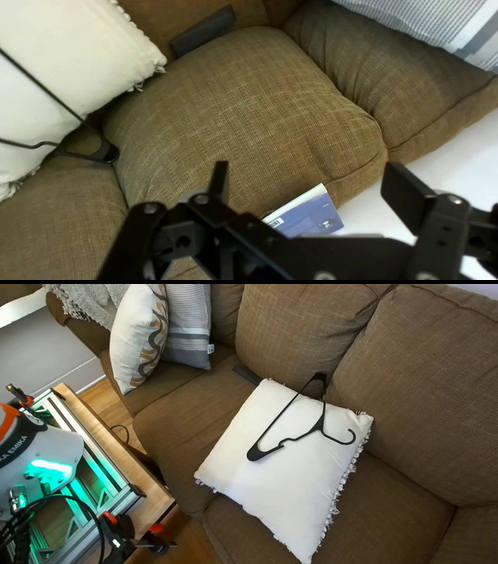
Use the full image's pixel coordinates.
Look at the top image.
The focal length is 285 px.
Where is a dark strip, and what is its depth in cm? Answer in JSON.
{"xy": [204, 31], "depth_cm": 73.0}
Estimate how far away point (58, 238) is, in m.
0.50
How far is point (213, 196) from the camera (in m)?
0.12
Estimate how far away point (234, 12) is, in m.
0.74
